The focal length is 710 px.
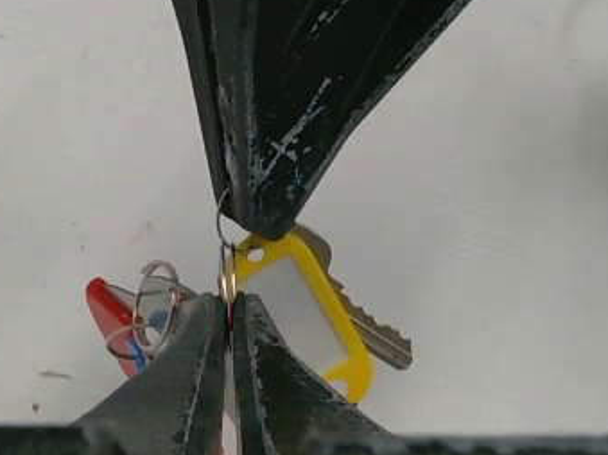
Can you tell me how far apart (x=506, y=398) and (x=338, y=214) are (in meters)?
0.119

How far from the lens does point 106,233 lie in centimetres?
35.5

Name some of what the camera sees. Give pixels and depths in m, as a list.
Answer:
- yellow-headed key (302, 325): 0.323 m

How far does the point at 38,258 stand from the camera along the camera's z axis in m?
0.345

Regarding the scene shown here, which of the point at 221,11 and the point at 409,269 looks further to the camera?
the point at 409,269

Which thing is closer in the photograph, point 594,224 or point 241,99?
point 241,99

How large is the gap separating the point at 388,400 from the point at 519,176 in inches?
5.78

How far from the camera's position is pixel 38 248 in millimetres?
349

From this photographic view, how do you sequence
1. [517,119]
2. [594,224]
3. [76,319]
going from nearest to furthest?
[76,319] → [594,224] → [517,119]

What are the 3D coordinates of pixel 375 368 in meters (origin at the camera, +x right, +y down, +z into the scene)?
(0.030, 0.061, 0.310)

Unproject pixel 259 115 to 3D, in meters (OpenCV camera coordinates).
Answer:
(-0.009, -0.021, 0.135)

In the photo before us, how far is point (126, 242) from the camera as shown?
351 millimetres

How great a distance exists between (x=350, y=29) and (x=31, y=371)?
237 millimetres

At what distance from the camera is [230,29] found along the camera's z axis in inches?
4.86

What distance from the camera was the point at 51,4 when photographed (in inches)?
18.83

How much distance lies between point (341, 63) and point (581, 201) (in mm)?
262

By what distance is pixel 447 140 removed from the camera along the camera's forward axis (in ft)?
1.293

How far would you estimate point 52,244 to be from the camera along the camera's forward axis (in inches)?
13.81
